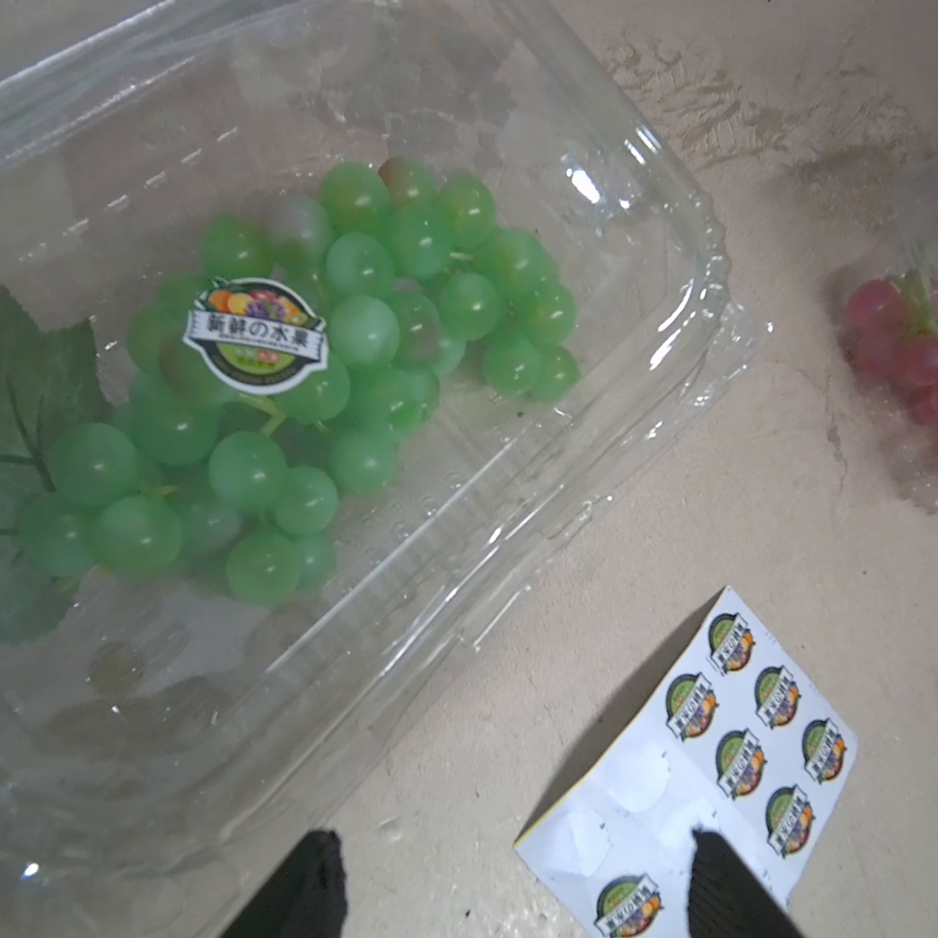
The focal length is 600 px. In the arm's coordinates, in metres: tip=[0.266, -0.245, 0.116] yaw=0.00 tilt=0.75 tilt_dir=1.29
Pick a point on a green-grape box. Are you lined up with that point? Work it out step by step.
Green-grape box: at (527, 521)
Going straight down, the gripper lands at: (443, 773)
Error right in the image ~ 0.027 m
Error up in the image ~ 0.076 m
Image right, in the arm's axes = (cos(yaw), sin(yaw)) = (cos(0.00), sin(0.00)) = (1.000, 0.000)
Image up, in the arm's axes = (-sin(yaw), cos(yaw)) = (0.000, 1.000)
Move = error right * image right + error up * image up = 0.027 * (1.000, 0.000) + 0.076 * (0.000, 1.000) = (0.027, 0.076) m
New position = tip + move = (0.266, -0.245) + (0.027, 0.076) = (0.293, -0.169) m
Distance to move = sqrt(0.027**2 + 0.076**2) = 0.081 m
Lined up (within 0.02 m)? 0.081 >= 0.02, so no
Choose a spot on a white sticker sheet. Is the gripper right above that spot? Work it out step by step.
White sticker sheet: at (740, 775)
Going straight down, the gripper lands at: (443, 773)
Error right in the image ~ 0.101 m
Error up in the image ~ -0.004 m
Image right, in the arm's axes = (cos(yaw), sin(yaw)) = (cos(0.00), sin(0.00)) = (1.000, 0.000)
Image up, in the arm's axes = (-sin(yaw), cos(yaw)) = (0.000, 1.000)
Move = error right * image right + error up * image up = 0.101 * (1.000, 0.000) + (-0.004) * (0.000, 1.000) = (0.101, -0.004) m
New position = tip + move = (0.266, -0.245) + (0.101, -0.004) = (0.367, -0.249) m
Distance to move = sqrt(0.101**2 + (-0.004)**2) = 0.101 m
Lined up (within 0.02 m)? 0.101 >= 0.02, so no
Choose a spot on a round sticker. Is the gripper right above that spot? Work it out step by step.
Round sticker: at (255, 335)
Going straight down, the gripper lands at: (443, 773)
Error right in the image ~ -0.049 m
Error up in the image ~ 0.086 m
Image right, in the arm's axes = (cos(yaw), sin(yaw)) = (cos(0.00), sin(0.00)) = (1.000, 0.000)
Image up, in the arm's axes = (-sin(yaw), cos(yaw)) = (0.000, 1.000)
Move = error right * image right + error up * image up = -0.049 * (1.000, 0.000) + 0.086 * (0.000, 1.000) = (-0.049, 0.086) m
New position = tip + move = (0.266, -0.245) + (-0.049, 0.086) = (0.217, -0.159) m
Distance to move = sqrt((-0.049)**2 + 0.086**2) = 0.099 m
Lined up (within 0.02 m)? 0.099 >= 0.02, so no
